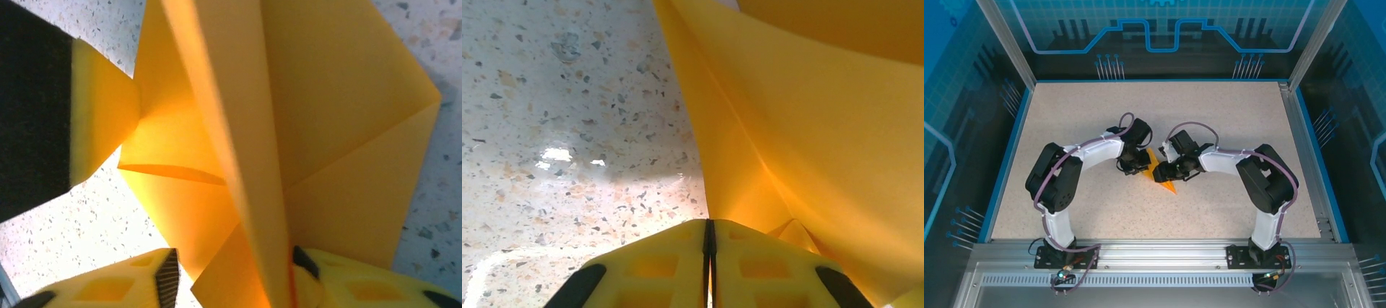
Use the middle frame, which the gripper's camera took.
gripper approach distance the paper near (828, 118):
23 mm
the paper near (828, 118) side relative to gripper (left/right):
Right
